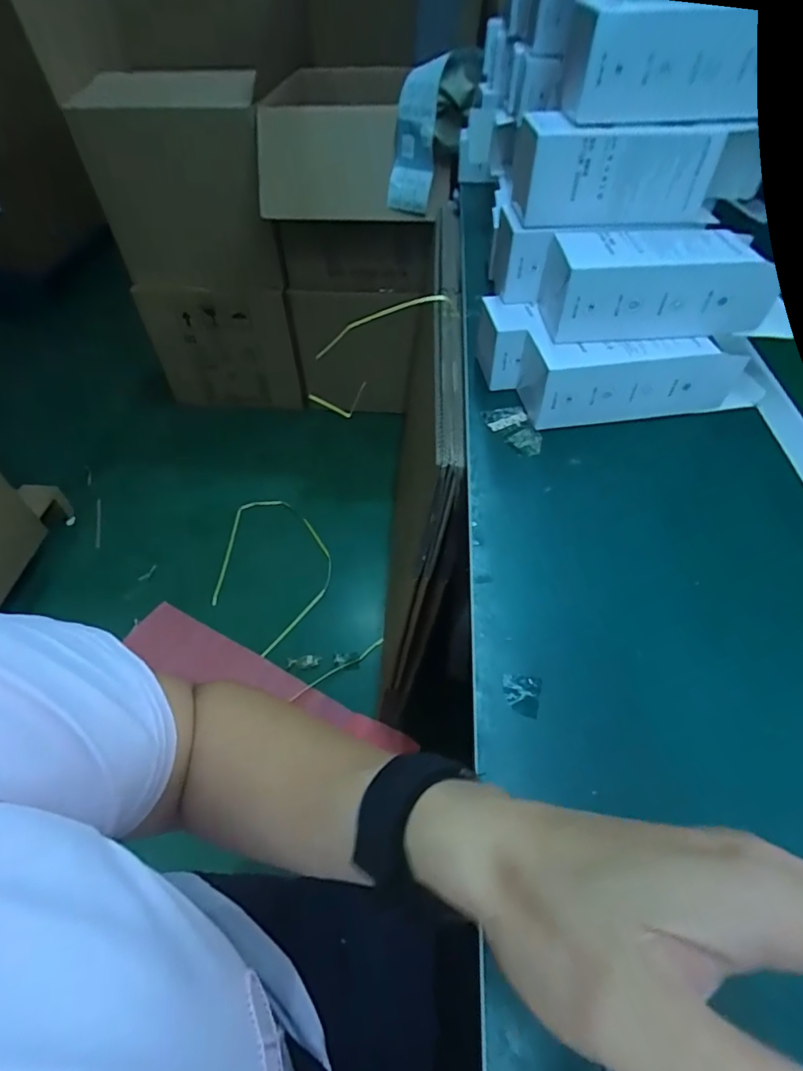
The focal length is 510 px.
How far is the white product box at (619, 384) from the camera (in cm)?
51.1
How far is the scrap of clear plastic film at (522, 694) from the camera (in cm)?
34.1
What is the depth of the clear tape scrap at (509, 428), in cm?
51.1
